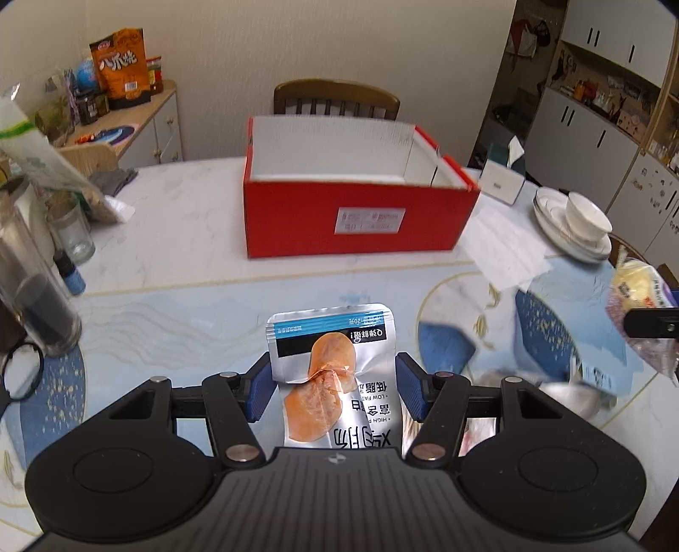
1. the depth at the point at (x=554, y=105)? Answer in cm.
Around 176.8 centimeters.
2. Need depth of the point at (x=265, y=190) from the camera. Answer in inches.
The depth is 11.9 inches.
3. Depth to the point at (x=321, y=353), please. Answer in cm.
It's 15.1 centimeters away.
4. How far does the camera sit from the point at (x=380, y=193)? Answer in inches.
About 13.0 inches from the camera.
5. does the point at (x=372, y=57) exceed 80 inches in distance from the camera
no
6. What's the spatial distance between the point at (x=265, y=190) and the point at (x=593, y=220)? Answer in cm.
60.4 centimeters
